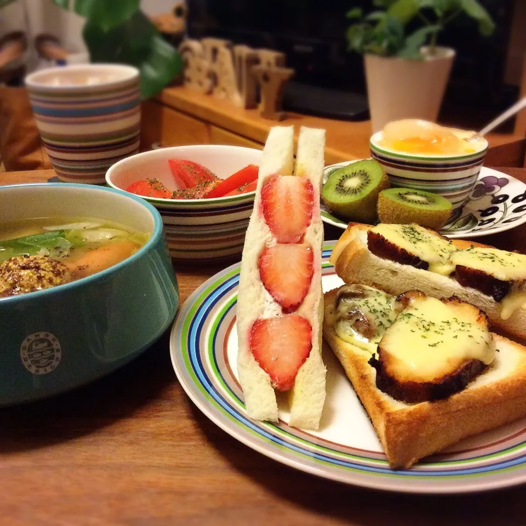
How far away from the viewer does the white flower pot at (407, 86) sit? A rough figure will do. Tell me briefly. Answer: Depth: 36 inches.
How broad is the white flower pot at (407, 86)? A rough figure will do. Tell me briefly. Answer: Probably around 4 inches.
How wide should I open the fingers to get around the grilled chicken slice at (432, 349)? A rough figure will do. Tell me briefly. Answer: The grilled chicken slice at (432, 349): about 2 inches.
